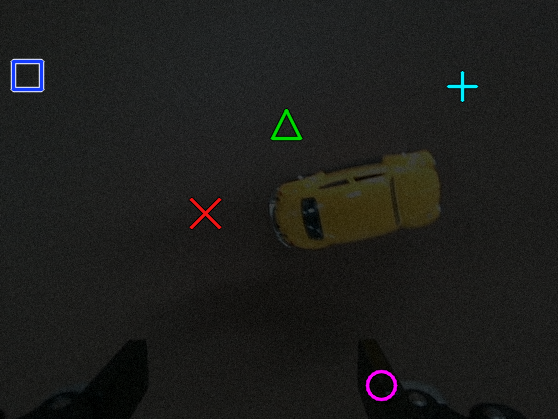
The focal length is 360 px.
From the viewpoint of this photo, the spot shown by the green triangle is 229 millimetres away.
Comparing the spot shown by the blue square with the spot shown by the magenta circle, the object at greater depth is the spot shown by the blue square.
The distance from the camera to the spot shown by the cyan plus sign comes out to 230 millimetres.
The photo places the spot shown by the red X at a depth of 238 millimetres.
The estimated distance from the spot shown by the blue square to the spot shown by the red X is 136 millimetres.
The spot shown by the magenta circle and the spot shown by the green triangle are 162 millimetres apart.
